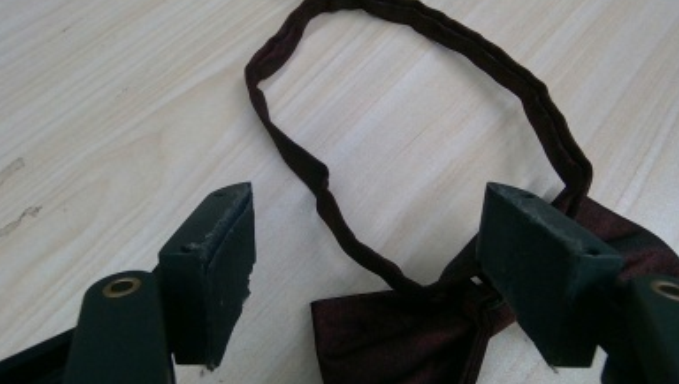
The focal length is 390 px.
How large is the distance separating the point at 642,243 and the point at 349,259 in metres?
0.096

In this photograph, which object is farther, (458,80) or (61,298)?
(458,80)

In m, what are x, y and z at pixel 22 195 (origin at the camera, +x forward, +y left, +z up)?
(0.159, 0.134, -0.002)

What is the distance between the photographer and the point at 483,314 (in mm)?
118

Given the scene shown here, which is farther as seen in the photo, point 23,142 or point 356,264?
point 23,142

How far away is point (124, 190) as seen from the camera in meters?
0.159

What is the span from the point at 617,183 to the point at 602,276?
0.114 m

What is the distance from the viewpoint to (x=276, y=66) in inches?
7.17

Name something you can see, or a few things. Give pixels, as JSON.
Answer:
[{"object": "plain dark maroon bow tie", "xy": [391, 340]}]

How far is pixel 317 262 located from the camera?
0.479 feet

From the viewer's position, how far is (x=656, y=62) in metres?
0.180

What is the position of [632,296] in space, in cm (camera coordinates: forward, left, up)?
(6.3, -4.7, -1.7)

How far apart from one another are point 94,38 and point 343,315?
187 millimetres

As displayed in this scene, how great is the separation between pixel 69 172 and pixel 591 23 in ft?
0.839

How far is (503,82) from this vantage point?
0.175 m

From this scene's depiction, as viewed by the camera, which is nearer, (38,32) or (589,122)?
(589,122)

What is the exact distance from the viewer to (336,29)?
192 millimetres

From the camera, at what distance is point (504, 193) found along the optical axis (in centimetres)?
9.1
